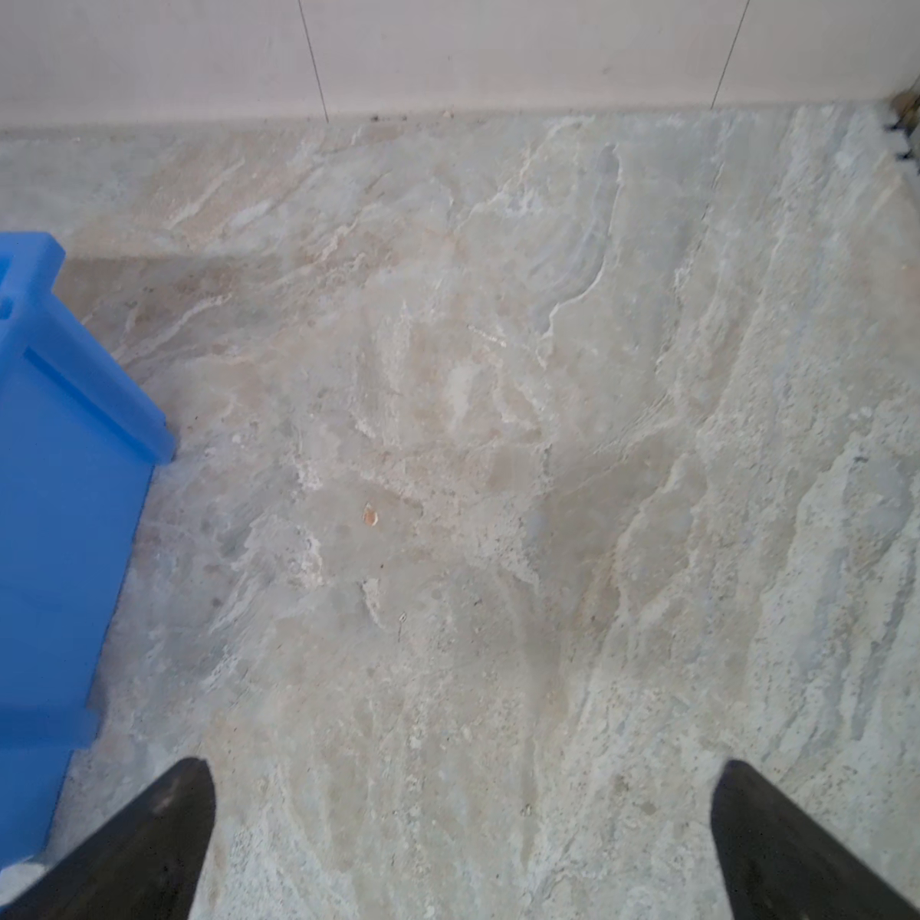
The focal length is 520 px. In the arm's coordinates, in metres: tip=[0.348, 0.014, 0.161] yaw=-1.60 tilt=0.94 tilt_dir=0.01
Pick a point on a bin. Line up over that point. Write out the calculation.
Bin: at (6, 447)
Where the gripper would land: (484, 762)
Offset right in the image ≈ -0.184 m
Offset up in the image ≈ 0.102 m
Image right, in the arm's axes = (cos(yaw), sin(yaw)) = (cos(-1.60), sin(-1.60)) = (-0.029, -1.000)
Image up, in the arm's axes = (-sin(yaw), cos(yaw)) = (1.000, -0.029)
Move = offset right × image right + offset up × image up = -0.184 × (-0.029, -1.000) + 0.102 × (1.000, -0.029) = (0.107, 0.181) m
Target = tip + move = (0.348, 0.014) + (0.107, 0.181) = (0.455, 0.195) m
Length of the move = √(0.107² + 0.181²) = 0.210 m
Lined up before the move (within 0.02 m)? 0.210 ≥ 0.02, so no
